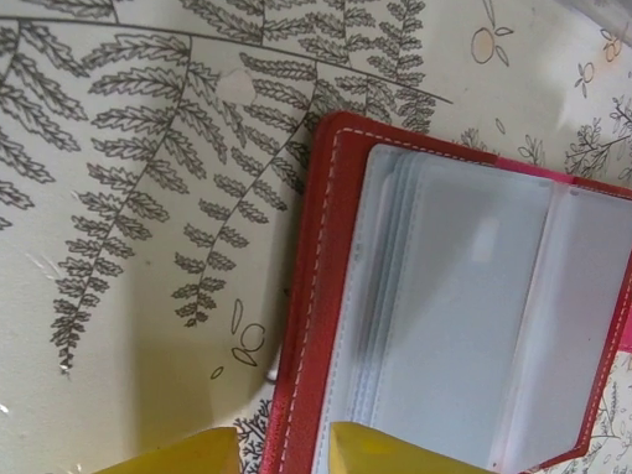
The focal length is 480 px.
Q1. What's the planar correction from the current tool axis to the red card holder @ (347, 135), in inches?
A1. You'd move 0.5 in to the right and 2.2 in up.

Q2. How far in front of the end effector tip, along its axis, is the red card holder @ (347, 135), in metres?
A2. Roughly 0.022 m.

